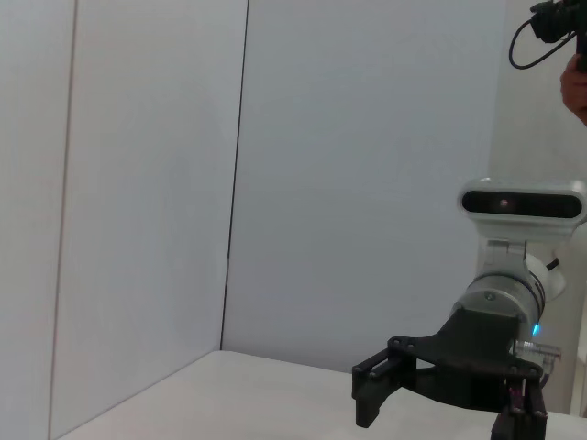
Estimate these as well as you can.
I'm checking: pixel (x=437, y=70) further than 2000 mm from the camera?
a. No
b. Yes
a.
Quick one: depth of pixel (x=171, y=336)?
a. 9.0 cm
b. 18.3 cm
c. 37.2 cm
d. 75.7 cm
d.
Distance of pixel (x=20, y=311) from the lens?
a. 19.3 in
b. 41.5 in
a.
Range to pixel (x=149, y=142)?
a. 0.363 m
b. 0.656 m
b.
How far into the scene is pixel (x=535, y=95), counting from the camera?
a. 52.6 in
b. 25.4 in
a.
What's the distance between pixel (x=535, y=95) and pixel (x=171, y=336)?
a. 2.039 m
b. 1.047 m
b.
